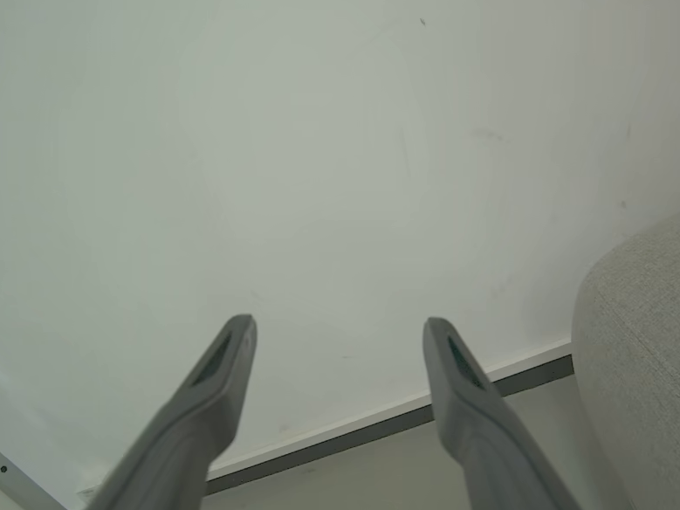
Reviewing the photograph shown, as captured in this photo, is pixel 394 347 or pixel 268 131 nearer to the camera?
pixel 268 131

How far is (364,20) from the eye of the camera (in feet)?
1.812

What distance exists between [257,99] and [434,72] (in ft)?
0.773

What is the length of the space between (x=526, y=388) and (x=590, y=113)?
44.6 cm

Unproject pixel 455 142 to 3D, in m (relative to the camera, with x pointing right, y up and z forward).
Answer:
(0.155, 0.151, 0.594)

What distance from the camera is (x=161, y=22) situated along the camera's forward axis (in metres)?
0.580

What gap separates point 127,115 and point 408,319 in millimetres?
521

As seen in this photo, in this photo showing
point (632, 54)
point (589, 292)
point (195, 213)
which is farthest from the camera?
point (195, 213)

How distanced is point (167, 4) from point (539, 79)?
1.575 ft

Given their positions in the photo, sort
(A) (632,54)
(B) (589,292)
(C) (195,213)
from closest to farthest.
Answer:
(B) (589,292)
(A) (632,54)
(C) (195,213)

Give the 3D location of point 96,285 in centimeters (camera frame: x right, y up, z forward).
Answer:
(-42.6, -5.2, 74.5)

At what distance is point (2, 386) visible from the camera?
0.870 metres

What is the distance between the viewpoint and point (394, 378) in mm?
756

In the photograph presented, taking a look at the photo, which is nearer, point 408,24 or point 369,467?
point 408,24

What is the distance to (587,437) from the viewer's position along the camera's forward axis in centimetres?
58.8

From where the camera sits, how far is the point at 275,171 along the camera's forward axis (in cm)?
63.6

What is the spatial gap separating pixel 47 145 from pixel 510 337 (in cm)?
78.6

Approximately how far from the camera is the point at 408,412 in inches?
30.46

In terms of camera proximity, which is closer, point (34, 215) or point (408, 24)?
point (408, 24)

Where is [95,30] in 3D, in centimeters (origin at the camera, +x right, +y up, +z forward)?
(-32.4, 29.7, 59.1)

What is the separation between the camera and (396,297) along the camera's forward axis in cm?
69.2

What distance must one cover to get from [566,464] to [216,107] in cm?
70.2

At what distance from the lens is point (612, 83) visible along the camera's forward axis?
54.6cm
